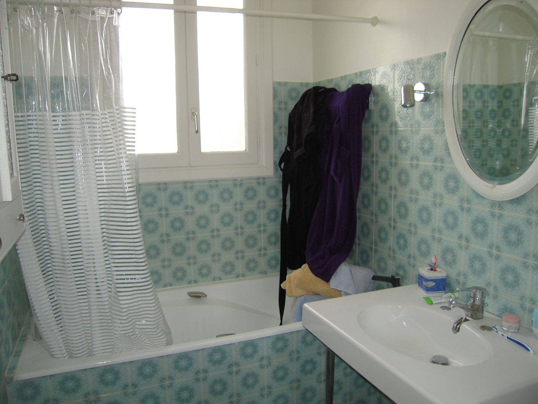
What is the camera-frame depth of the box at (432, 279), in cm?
182.3
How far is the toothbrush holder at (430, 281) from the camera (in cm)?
182.3
